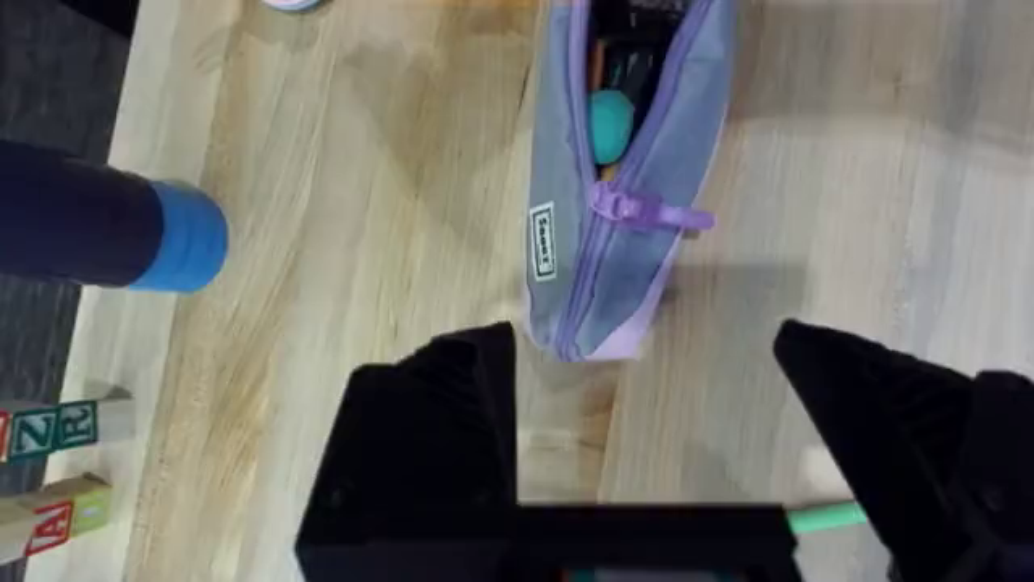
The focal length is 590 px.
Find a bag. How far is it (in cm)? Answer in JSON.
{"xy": [608, 225], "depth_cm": 26.0}
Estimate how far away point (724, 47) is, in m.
0.27
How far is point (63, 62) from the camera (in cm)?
156.4
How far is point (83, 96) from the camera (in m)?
1.54
